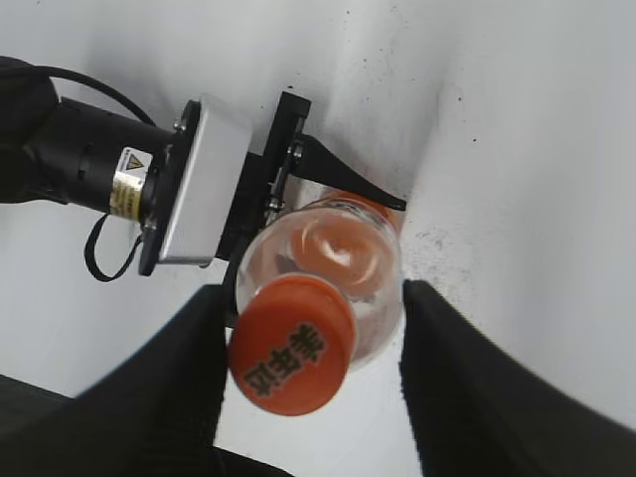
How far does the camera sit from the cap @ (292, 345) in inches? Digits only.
4.6

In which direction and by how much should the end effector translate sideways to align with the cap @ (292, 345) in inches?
left by 0.2

